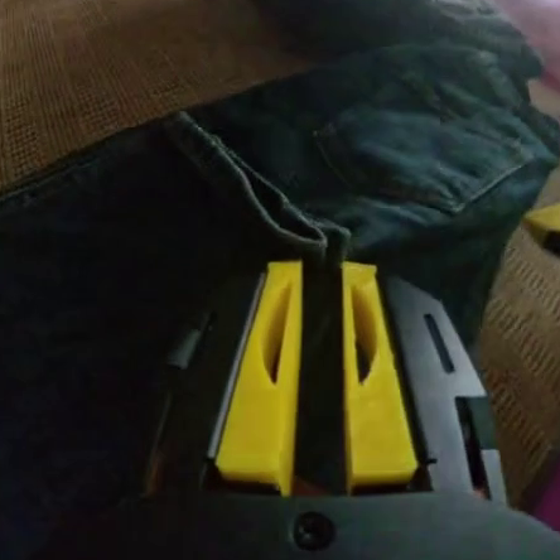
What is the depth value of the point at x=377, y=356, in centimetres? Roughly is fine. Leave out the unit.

8

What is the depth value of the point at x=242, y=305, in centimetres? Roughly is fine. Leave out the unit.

10

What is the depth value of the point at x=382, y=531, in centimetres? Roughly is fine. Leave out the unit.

5

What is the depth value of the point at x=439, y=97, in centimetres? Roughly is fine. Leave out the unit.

24

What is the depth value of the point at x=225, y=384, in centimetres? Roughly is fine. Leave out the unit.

8

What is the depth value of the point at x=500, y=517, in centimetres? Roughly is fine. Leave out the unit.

4

